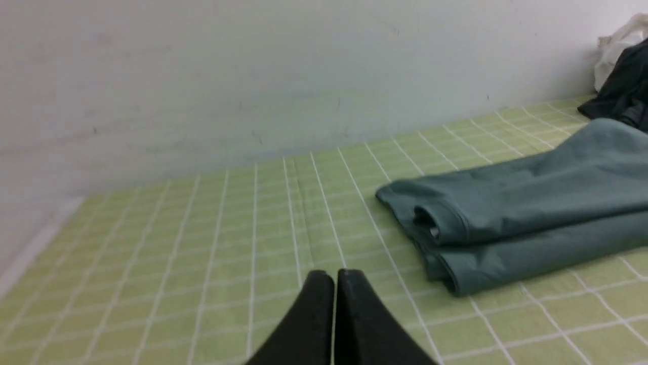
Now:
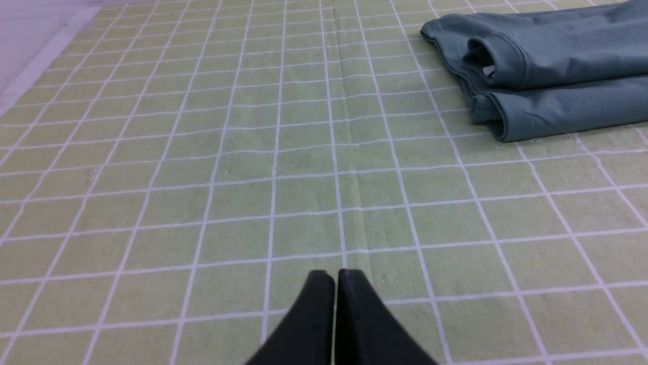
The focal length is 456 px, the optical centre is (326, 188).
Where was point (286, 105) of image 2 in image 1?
[259, 277]
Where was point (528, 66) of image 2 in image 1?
[467, 227]
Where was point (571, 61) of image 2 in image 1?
[503, 220]
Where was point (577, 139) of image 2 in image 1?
[522, 287]
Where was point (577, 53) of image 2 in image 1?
[509, 211]
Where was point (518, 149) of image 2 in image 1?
[472, 302]
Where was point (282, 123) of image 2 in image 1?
[256, 297]
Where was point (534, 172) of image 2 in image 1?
[488, 325]
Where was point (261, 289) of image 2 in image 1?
out of view
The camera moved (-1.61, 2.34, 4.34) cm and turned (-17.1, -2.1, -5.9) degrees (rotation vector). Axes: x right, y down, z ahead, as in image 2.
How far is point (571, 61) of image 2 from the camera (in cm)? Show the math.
Same point in image 1: (503, 220)
Lens distortion: small
Corrected for the turn = (503, 220) rotated by (17.1, 2.1, 5.9) degrees = (529, 102)
Shift in x = 529 - 571 = -42 px
Pixels from centre = 529 - 326 = 203 px
Depth = (focal length * move right - pixels from centre * move ahead) / shift = (456 * (-1.61) - 203 * 4.34) / (-42) = (-734.16 - 881.02) / (-42) = -1615.18 / (-42) = 38.5 cm
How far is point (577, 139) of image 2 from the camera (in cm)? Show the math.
Same point in image 1: (522, 287)
Lens distortion: small
Corrected for the turn = (522, 287) rotated by (17.1, 2.1, 5.9) degrees = (533, 170)
Shift in x = 533 - 577 = -44 px
Pixels from centre = 533 - 326 = 207 px
Depth = (focal length * move right - pixels from centre * move ahead) / shift = (456 * (-1.61) - 207 * 4.34) / (-44) = (-734.16 - 898.38) / (-44) = -1632.54 / (-44) = 37.1 cm
